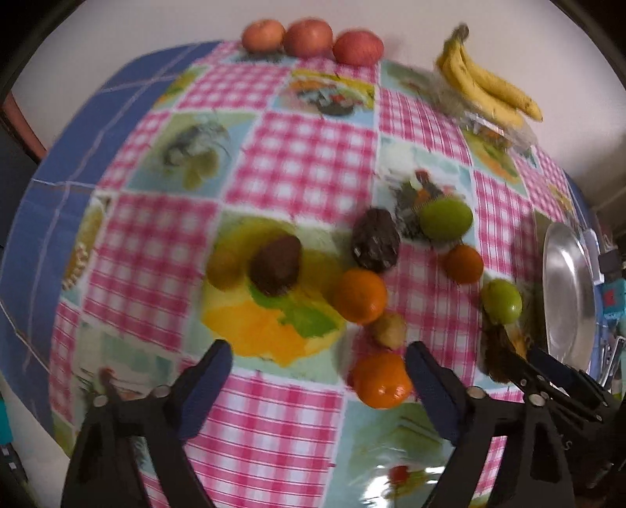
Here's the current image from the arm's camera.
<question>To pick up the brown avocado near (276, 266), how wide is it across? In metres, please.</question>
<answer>about 0.045 metres</answer>
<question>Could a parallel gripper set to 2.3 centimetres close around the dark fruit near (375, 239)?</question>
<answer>no</answer>
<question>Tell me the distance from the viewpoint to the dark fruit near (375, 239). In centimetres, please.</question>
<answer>about 15.9 centimetres</answer>
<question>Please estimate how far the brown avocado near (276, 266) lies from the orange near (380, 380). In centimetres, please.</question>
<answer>about 9.8 centimetres</answer>
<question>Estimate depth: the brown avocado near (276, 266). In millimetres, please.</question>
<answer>about 149 millimetres</answer>
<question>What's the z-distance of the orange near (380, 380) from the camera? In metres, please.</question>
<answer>about 0.137 metres</answer>
